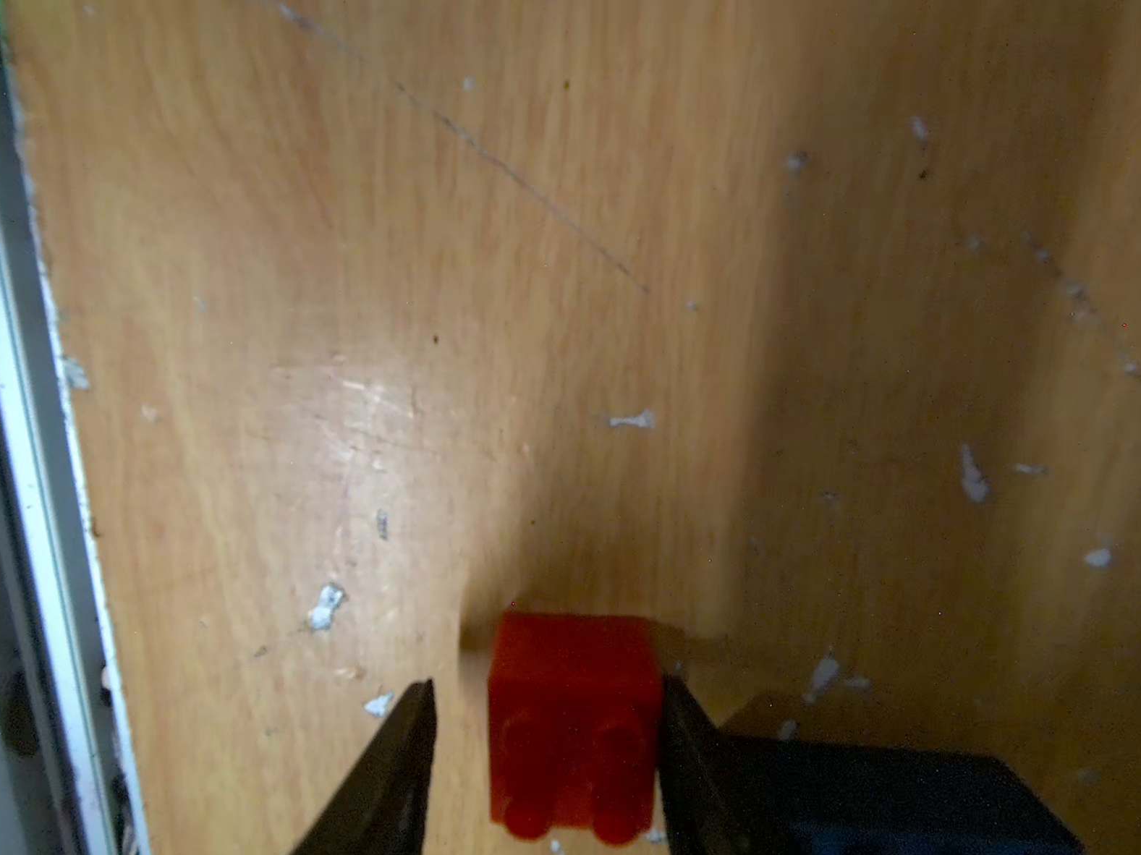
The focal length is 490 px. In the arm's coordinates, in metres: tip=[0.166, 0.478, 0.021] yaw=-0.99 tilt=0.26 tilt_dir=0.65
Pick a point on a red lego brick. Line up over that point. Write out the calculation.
Red lego brick: pixel (572, 698)
Where the gripper would land: (534, 707)
Error right in the image ≈ 0.007 m
Error up in the image ≈ 0.006 m
Image right, in the arm's axes = (cos(yaw), sin(yaw)) = (cos(-0.99), sin(-0.99)) = (0.549, -0.836)
Image up, in the arm's axes = (-sin(yaw), cos(yaw)) = (0.836, 0.549)
Move = error right * image right + error up * image up = 0.007 * (0.549, -0.836) + 0.006 * (0.836, 0.549) = (0.009, -0.003) m
New position = tip + move = (0.166, 0.478) + (0.009, -0.003) = (0.175, 0.475) m
Distance to move = sqrt(0.009^2 + (-0.003)^2) = 0.009 m
Lined up already (within 0.02 m)? 0.009 < 0.02, so yes
